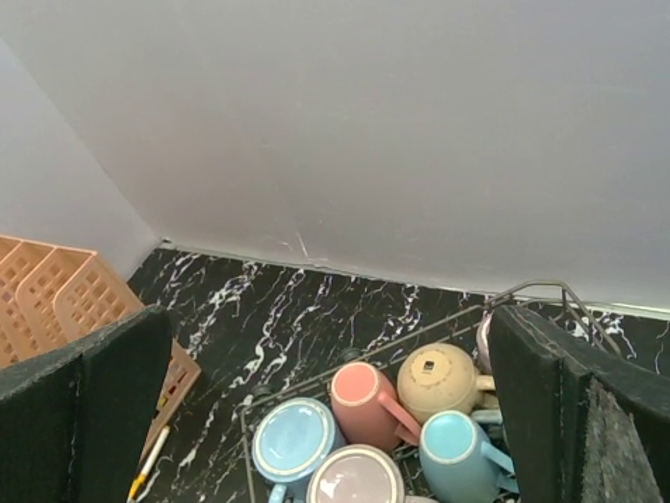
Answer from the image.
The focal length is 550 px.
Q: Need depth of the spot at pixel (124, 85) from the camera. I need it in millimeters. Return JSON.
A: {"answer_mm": 878}
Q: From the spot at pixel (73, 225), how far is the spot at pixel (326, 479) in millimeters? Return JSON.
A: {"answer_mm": 733}
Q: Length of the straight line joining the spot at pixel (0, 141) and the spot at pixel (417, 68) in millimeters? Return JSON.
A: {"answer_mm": 713}
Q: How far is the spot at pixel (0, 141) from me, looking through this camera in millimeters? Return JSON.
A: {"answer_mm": 928}
